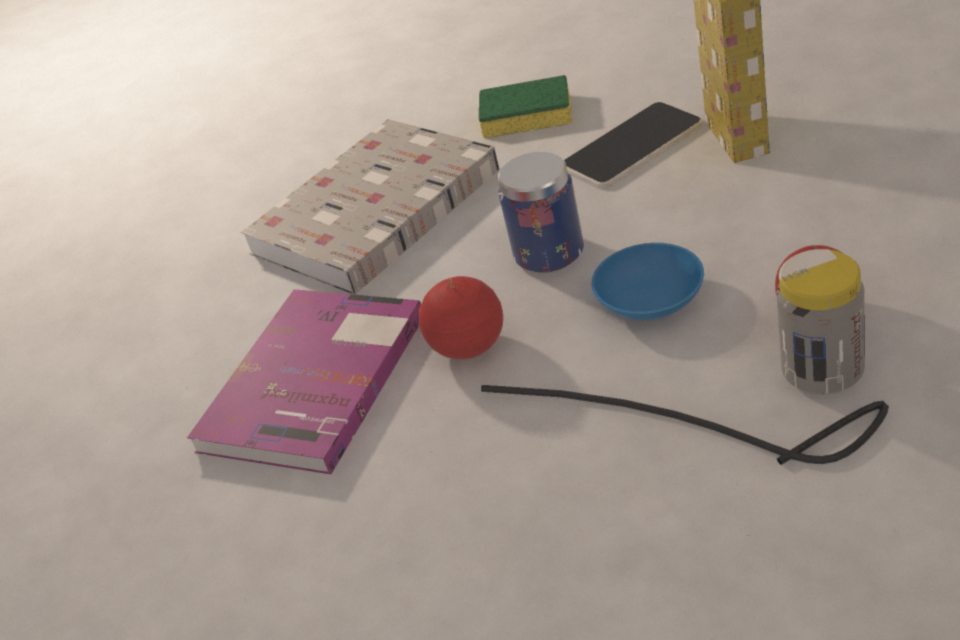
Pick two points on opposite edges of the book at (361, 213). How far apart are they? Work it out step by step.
Physical size: about 25.3 cm
Edges: (289, 269), (460, 138)
Apparent size = sqrt((460 - 289)^2 + (269 - 138)^2) = 215 px
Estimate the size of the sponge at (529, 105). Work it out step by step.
Physical size: about 10.7 cm
Edges: (479, 114), (569, 99)
Apparent size = sqrt((569 - 479)^2 + (114 - 99)^2) = 91 px
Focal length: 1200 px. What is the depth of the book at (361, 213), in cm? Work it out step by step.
Depth = focal length * physical size / apparent size = 1200 * 25.3 / 215 = 141.2 cm
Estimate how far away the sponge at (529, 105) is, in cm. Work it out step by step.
Depth = focal length * physical size / apparent size = 1200 * 10.7 / 91 = 141.1 cm
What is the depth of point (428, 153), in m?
1.37
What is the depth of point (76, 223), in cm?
147.4
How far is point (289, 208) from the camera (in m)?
1.34
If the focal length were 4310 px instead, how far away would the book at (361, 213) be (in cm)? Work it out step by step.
Depth = focal length * physical size / apparent size = 4310 * 25.3 / 215 = 507.2 cm
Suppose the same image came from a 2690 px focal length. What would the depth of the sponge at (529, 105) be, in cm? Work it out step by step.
Depth = focal length * physical size / apparent size = 2690 * 10.7 / 91 = 316.3 cm
